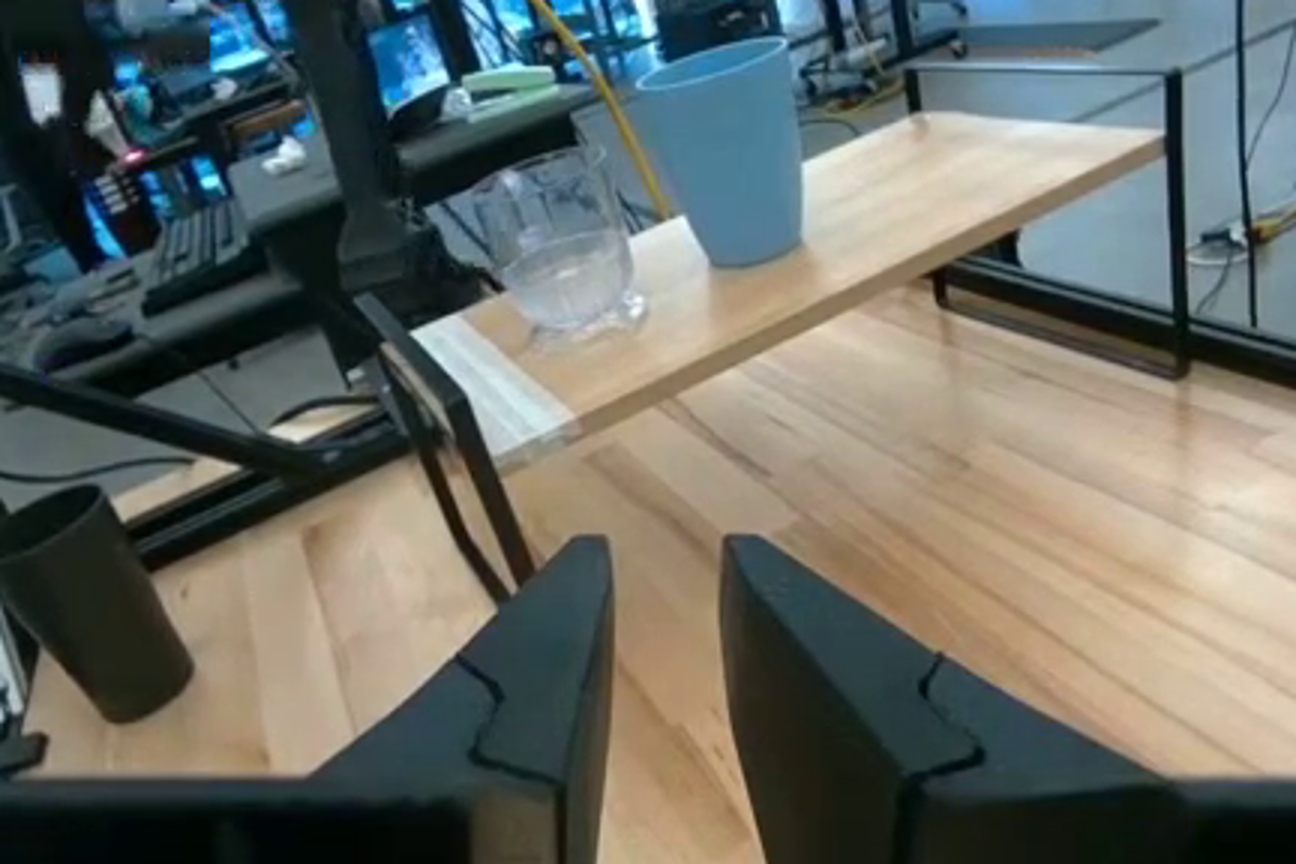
Q: I'm curious how wide the blue cup at [709, 115] is.
Options: 7.2 centimetres | 2.2 centimetres | 4.0 centimetres
A: 7.2 centimetres
Q: Compute the real length of the larger black cylindrical cup at [58, 562].
Options: 43.5 centimetres | 8.2 centimetres | 14.3 centimetres | 24.9 centimetres
A: 14.3 centimetres
Q: Figure out the length of the blue cup at [709, 115].
Options: 3.2 centimetres | 1.7 centimetres | 6.1 centimetres | 11.7 centimetres
A: 11.7 centimetres
Q: If I'm looking through this camera, how far away is the larger black cylindrical cup at [58, 562]?
Options: 27.7 centimetres | 14.6 centimetres | 52.8 centimetres
A: 52.8 centimetres
Q: Find the distance between the blue cup at [709, 115] and the camera.
Options: 20.6 centimetres | 47.9 centimetres | 31.4 centimetres
A: 47.9 centimetres
